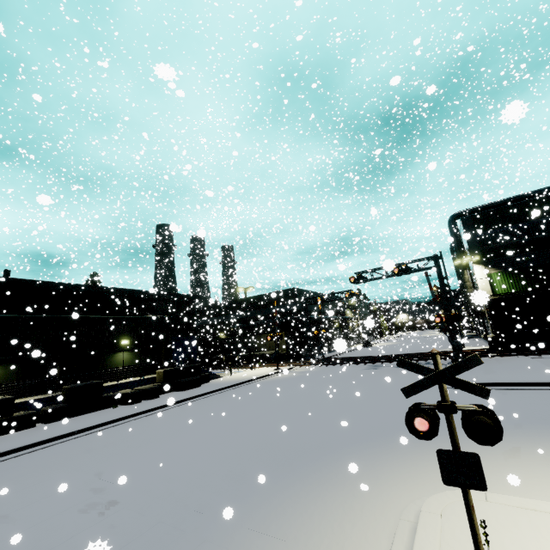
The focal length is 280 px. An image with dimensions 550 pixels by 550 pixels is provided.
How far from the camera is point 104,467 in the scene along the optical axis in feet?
30.6

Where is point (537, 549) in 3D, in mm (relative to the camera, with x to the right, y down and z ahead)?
(3789, 3963, 3969)

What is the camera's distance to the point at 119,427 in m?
14.2

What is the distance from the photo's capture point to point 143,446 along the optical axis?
431 inches

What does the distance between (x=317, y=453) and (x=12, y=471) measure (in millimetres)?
10861

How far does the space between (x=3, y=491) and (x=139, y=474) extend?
3240mm

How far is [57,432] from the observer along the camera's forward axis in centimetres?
1345

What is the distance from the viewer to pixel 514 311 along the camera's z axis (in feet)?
82.2

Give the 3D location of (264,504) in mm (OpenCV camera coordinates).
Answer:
(-243, 5186, 6227)

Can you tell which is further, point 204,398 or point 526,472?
point 204,398

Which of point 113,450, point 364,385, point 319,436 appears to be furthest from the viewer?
point 364,385

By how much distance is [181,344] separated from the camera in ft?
122

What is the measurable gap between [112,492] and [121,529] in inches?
81.9

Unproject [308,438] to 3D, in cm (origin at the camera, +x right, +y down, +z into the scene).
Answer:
(119, 590, 991)

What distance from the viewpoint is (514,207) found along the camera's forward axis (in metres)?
30.1

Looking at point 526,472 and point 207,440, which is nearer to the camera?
point 526,472

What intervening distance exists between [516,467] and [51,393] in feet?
73.3

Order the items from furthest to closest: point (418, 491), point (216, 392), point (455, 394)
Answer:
point (216, 392), point (455, 394), point (418, 491)

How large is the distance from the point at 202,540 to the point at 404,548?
3.64 metres

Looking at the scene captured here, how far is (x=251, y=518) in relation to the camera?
5770 millimetres

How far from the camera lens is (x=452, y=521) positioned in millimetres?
4699

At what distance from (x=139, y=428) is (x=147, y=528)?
9085 mm
